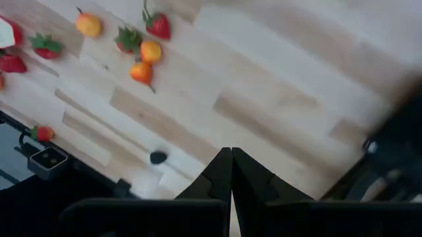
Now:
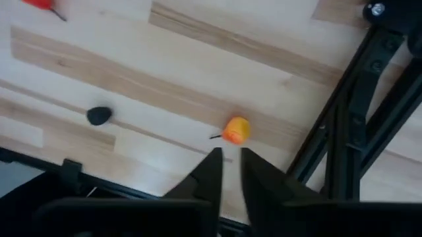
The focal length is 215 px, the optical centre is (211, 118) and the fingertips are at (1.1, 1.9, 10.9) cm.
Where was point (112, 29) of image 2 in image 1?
[186, 106]
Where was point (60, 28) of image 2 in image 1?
[150, 96]
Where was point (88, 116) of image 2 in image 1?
[150, 156]
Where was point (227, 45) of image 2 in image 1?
[262, 135]
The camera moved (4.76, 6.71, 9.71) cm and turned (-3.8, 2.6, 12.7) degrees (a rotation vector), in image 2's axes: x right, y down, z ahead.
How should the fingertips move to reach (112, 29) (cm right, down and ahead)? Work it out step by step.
In image 1: (186, 106)
Lens distortion: small
With the camera's turn undone = (186, 106) rotated by (3.8, -2.6, -12.7) degrees = (172, 99)
Disparity in y = 99 - 29 = 70 px
Pixels from centre = 99 - 118 = -19 px
Depth = (focal length · move down - pixels from centre · move ahead) / disparity = (215 · 6.71 - (-19) · 9.71) / 70 = (1442.65 - (-184.49)) / 70 = 1627.14 / 70 = 23.2 cm
Right of the camera ≈ -10.8 cm
Down from the camera ≈ -9.7 cm
From the fingertips = (right, down, depth) - fingertips = (-10.8, -9.7, 23.2) - (1.1, 1.9, 10.9) = (-11.9, -11.6, 12.3) cm
Is that point where the fingertips would close? no
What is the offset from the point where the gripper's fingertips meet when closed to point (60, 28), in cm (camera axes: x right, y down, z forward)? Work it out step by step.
In image 1: (150, 96)
Lens distortion: small
With the camera's turn undone = (150, 96) rotated by (3.8, -2.6, -12.7) degrees = (134, 97)
Disparity in x = 134 - 60 = 74 px
Pixels from centre = 134 - 211 = -77 px
Depth = (focal length · move right - pixels from centre · move ahead) / disparity = (215 · 4.76 - (-77) · 9.71) / 74 = (1023.4 - (-747.67)) / 74 = 1771.07 / 74 = 23.9 cm
Right of the camera ≈ -17.0 cm
Down from the camera ≈ -10.2 cm
From the fingertips = (right, down, depth) - fingertips = (-17.0, -10.2, 23.9) - (1.1, 1.9, 10.9) = (-18.1, -12.1, 13.0) cm
Is that point where the fingertips would close? no
